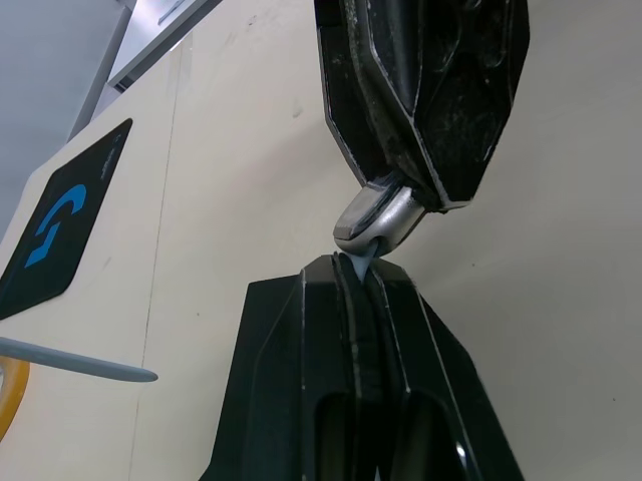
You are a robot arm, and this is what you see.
### which of the pale grey-blue strap at (359, 265) and point (136, 464) does the camera see from farther away
point (136, 464)

### Quick one: depth of point (104, 280)? [millimetres] No need to be exact. Leave out the unit.
387

### How much distance separates the camera from point (356, 289)? [millimetres] No need to be exact. Leave out the unit.
72

### How far is the pale grey-blue strap at (359, 265) from point (104, 280)? [millimetres] No need to be exact. Leave out the unit.
380

### How much further away from here is point (200, 99) than point (419, 322)? [millimetres] No need to be exact. Leave out the unit.
374

### How far away from the viewer does point (388, 161) sit? [millimetres] No need to be exact. Leave out the unit.
76

